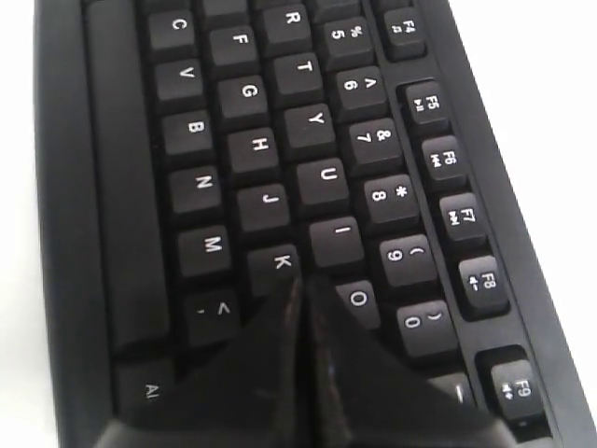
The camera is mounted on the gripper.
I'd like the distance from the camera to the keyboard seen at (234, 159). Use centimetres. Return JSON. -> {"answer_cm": 14.1}
